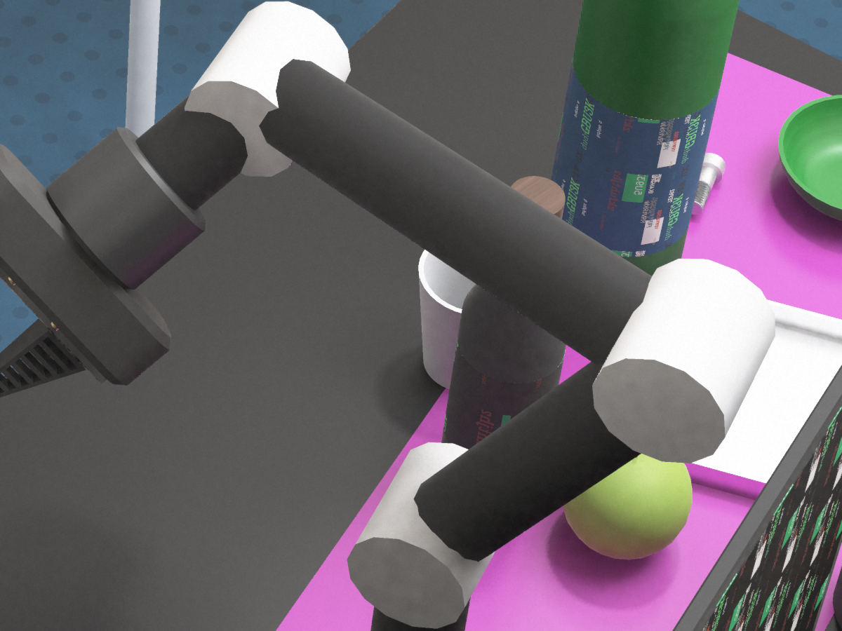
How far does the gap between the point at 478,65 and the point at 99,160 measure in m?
0.502

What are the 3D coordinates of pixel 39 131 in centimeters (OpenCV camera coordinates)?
(-39.2, -18.9, 334.8)

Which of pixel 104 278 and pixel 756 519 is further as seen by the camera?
pixel 104 278

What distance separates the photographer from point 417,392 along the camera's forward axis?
192.8cm

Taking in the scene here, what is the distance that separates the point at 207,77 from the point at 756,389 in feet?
1.491

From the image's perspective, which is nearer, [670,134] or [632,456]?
[632,456]

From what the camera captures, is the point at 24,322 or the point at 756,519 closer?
the point at 756,519

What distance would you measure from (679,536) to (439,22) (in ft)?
1.459

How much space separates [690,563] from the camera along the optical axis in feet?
6.099

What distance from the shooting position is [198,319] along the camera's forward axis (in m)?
1.950

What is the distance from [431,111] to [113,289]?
455 mm

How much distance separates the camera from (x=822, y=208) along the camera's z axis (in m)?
2.030

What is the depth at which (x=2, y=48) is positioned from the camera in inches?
134.88

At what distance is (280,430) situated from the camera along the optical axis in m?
1.898

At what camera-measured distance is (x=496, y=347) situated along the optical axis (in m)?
1.768

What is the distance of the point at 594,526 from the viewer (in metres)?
1.818

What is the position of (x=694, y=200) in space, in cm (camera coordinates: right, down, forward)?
(16.5, -7.0, 197.0)
